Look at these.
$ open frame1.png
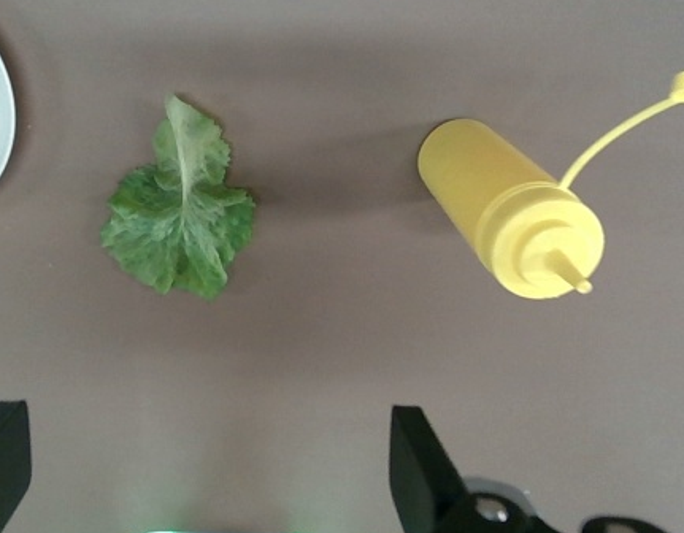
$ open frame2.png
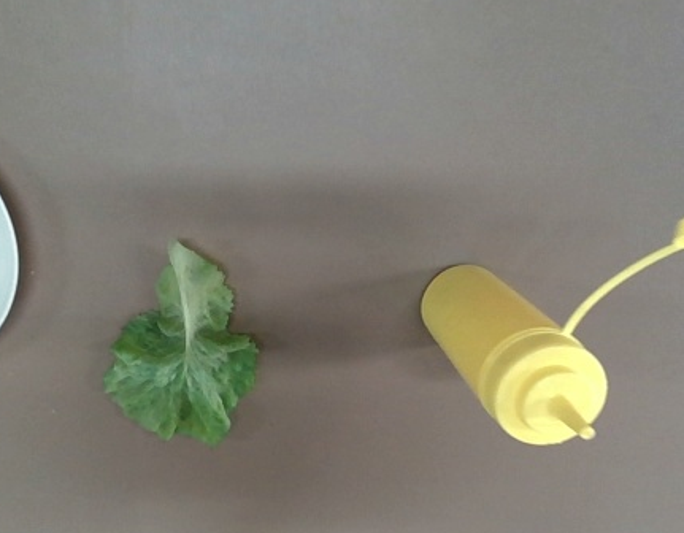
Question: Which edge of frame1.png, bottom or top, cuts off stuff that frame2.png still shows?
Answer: top

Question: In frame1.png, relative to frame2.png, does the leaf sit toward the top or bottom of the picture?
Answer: top

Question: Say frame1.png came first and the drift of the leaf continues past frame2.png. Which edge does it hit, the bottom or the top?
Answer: the bottom

